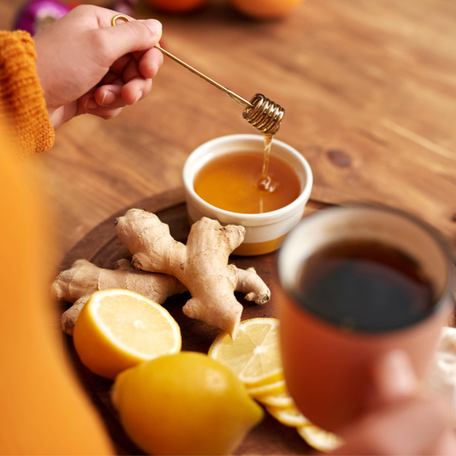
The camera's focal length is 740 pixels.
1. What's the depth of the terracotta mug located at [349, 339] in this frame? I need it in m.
0.337
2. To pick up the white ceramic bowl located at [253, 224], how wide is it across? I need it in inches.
3.5
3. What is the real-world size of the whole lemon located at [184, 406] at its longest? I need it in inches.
3.1
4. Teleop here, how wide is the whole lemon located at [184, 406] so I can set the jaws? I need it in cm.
5.4
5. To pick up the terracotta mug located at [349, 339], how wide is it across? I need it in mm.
82
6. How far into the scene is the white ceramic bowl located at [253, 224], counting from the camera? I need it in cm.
50.3
